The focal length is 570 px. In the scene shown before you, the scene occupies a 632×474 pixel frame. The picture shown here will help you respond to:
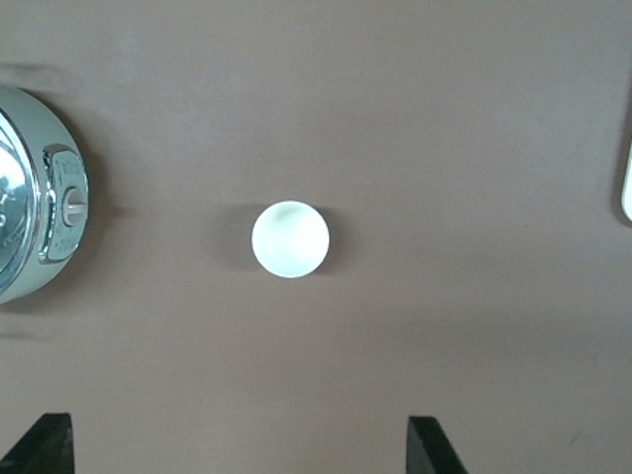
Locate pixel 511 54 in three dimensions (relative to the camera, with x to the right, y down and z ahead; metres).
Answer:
(0.211, -0.198, 0.629)

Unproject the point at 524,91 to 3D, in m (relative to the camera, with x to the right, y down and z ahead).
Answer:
(0.227, -0.159, 0.633)

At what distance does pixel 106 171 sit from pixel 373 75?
0.323 metres

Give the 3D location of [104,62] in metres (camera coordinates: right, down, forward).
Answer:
(-0.240, -0.198, 0.624)

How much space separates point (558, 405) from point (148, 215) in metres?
0.523

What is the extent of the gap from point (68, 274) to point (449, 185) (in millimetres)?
454

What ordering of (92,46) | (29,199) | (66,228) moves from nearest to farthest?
(29,199), (66,228), (92,46)

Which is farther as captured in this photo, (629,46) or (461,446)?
(461,446)

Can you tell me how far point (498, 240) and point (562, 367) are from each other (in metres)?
0.167

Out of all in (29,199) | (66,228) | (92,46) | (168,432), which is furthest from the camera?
(168,432)

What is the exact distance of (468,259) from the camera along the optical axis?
65.5 cm

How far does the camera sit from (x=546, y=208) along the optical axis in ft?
2.129

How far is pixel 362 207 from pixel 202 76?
23.1cm

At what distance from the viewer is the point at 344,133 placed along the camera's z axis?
63.7 cm

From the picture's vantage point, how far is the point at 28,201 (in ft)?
1.694

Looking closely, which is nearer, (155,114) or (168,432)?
(155,114)

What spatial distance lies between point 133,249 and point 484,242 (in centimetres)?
40.2

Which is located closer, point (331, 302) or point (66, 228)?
point (66, 228)

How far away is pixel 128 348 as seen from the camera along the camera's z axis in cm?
66.4

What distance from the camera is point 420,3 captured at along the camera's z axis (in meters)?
0.621

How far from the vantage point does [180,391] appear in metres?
0.671

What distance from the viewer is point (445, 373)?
2.200 ft

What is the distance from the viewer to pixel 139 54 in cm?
62.3
